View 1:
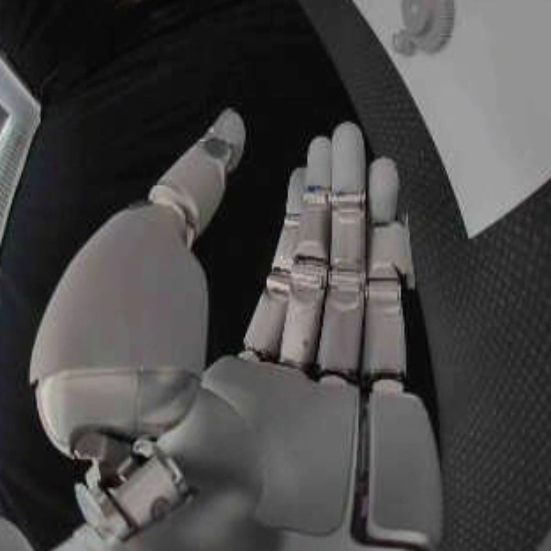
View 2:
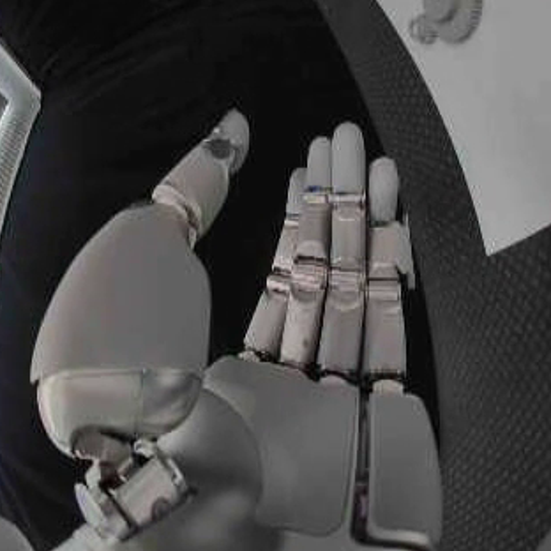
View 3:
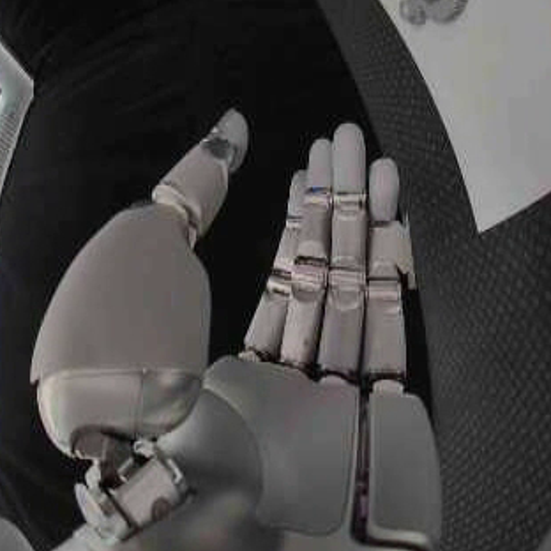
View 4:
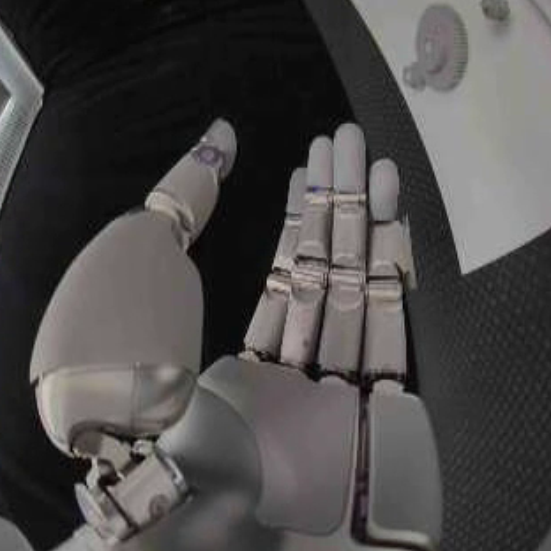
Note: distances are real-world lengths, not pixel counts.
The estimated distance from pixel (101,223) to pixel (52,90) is forty-four inches.
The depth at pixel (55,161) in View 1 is thirty-four inches.
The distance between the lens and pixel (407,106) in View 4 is nine inches.
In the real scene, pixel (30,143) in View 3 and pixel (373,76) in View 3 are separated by sixty-four inches, point to point.
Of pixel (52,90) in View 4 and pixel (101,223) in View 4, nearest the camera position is pixel (101,223) in View 4.
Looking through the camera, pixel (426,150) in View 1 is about nine inches away.
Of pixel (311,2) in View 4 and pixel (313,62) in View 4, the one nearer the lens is pixel (311,2) in View 4.
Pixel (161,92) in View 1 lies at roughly thirty-three inches from the camera.
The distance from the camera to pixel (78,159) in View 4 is thirty-two inches.
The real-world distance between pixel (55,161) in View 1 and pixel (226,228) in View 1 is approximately forty-two inches.
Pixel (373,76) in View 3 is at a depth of eleven inches.
